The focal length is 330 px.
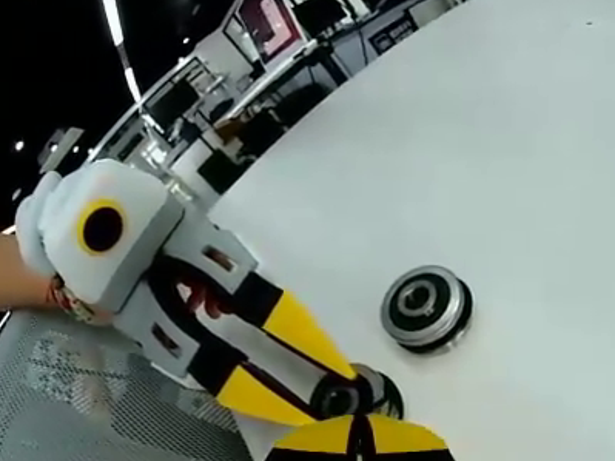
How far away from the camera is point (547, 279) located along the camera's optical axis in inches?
4.74

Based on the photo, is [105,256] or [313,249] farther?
[313,249]

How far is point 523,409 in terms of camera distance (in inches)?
3.60

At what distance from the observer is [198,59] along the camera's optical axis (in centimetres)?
416.1

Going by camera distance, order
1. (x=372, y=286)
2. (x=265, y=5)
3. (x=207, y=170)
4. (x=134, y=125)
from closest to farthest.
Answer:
(x=372, y=286) → (x=265, y=5) → (x=207, y=170) → (x=134, y=125)

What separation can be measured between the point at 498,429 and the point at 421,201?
16.2 centimetres

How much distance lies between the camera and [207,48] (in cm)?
414.7

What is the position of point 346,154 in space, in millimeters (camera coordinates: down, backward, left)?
(-86, -363, -42)

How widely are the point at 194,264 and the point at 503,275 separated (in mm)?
159

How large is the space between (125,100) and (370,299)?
16.275 ft

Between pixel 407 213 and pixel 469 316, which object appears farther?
pixel 407 213

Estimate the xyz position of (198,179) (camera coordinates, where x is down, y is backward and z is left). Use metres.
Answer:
(-0.561, -3.415, 1.212)

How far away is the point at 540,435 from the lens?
7.9cm

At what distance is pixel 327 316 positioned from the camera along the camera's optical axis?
202 millimetres

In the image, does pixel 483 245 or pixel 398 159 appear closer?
pixel 483 245

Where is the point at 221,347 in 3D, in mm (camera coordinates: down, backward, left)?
(55, -147, 43)

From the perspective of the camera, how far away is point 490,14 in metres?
0.49

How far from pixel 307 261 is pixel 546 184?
18.4cm

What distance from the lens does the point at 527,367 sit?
4.01 inches

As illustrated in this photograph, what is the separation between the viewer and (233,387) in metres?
0.13

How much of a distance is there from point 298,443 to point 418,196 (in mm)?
192

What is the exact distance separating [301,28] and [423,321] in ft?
2.19

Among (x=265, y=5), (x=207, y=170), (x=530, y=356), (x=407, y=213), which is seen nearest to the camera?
(x=530, y=356)
